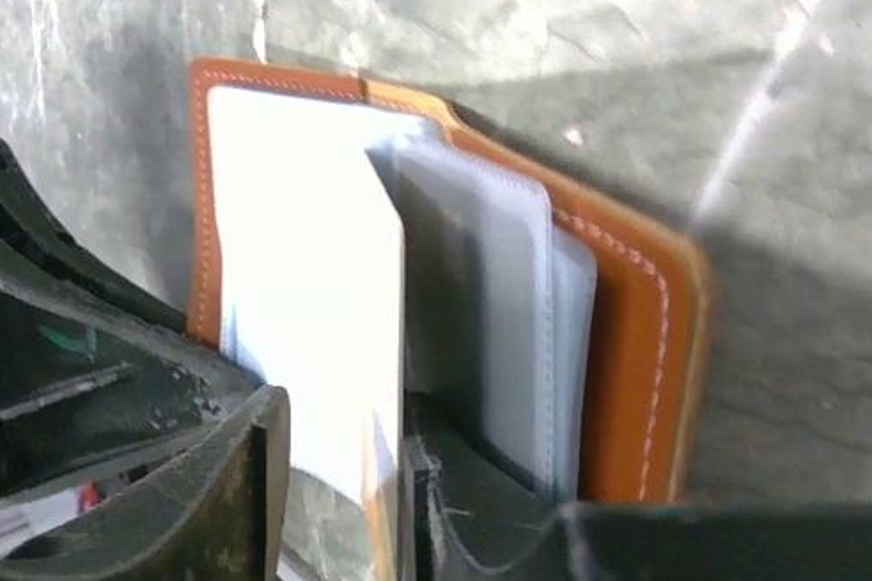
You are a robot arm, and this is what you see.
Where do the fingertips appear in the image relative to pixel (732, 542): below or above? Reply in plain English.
The fingertips appear above pixel (732, 542) in the image.
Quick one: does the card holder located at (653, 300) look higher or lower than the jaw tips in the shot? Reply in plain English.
In the shot, the card holder located at (653, 300) appears higher than the jaw tips.
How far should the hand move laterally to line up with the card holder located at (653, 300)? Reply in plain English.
Close to 45 mm to the right.
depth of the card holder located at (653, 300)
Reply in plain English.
Somewhere near 107 mm.
